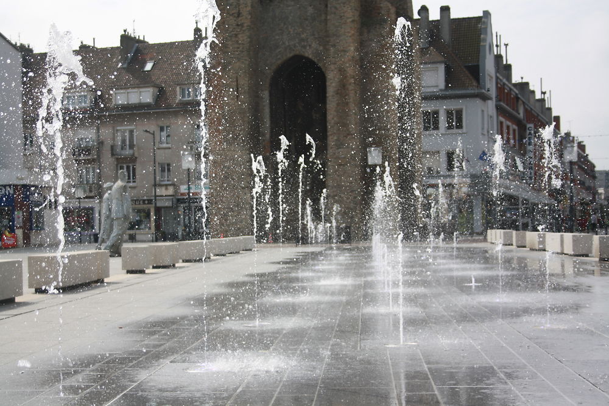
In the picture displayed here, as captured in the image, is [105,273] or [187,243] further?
[187,243]

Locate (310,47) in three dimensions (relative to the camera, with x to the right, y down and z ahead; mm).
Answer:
(288, -6995, 34906)

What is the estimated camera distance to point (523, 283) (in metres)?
13.2

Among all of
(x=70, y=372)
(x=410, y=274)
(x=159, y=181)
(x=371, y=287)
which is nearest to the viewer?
(x=70, y=372)

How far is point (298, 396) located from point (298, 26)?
31.2 metres

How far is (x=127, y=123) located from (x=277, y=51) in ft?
69.0

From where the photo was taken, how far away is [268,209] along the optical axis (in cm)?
3528

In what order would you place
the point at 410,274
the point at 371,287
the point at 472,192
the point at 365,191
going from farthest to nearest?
the point at 472,192
the point at 365,191
the point at 410,274
the point at 371,287

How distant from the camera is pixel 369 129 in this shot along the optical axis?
35.1 m

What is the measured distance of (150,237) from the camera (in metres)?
50.8

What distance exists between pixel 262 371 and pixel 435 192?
42037mm

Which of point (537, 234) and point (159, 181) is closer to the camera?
point (537, 234)

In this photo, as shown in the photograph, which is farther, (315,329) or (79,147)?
(79,147)

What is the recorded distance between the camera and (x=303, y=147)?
3778 cm

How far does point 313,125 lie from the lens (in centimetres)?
3819

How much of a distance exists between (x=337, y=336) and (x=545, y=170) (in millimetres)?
74170

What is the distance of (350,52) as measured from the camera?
33625 mm

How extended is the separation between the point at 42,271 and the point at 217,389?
27.3 feet

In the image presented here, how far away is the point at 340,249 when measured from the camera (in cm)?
2806

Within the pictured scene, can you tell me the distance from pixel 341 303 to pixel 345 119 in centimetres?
2358

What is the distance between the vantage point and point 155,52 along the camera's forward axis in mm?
56562

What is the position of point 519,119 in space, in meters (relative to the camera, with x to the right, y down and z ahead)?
(17.76, -6.90, 64.12)

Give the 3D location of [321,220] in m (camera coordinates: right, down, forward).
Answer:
(0.80, 0.85, 37.09)
